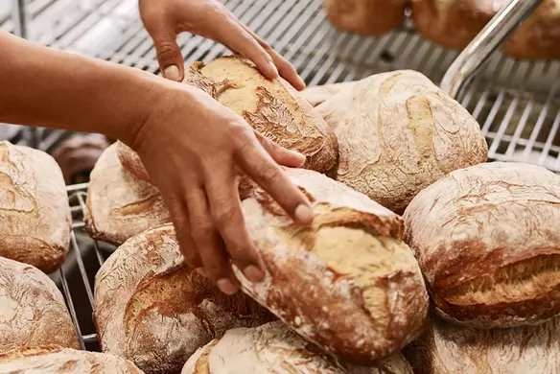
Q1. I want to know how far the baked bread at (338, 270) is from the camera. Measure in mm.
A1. The camera is 762 mm from the baked bread at (338, 270).

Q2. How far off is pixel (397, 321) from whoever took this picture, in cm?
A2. Estimated at 76.7 cm.

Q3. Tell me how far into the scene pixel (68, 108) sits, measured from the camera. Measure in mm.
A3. 756 mm, roughly.

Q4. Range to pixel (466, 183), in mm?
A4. Around 875 mm.

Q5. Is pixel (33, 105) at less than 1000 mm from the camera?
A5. yes

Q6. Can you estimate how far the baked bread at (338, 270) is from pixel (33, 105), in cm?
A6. I'd say 24.6 cm.

